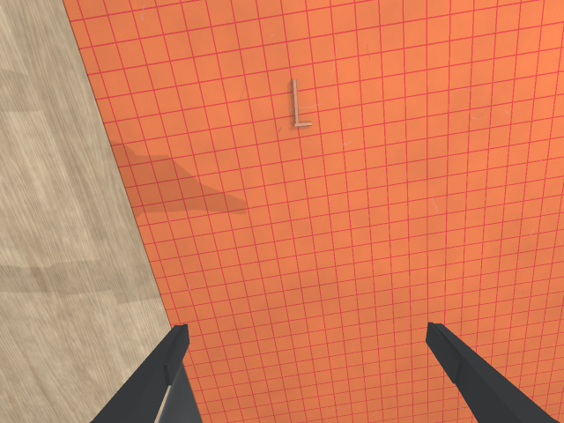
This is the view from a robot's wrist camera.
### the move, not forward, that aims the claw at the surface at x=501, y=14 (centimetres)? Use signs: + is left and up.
[-14.5, 16.7]

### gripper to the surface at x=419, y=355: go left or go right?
right

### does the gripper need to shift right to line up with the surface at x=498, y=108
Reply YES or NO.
YES

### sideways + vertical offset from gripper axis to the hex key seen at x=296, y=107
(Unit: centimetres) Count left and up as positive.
[0.1, 10.3]

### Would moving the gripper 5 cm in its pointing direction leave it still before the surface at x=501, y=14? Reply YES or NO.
YES

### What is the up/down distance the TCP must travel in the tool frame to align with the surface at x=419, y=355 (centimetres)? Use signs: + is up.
-13.6

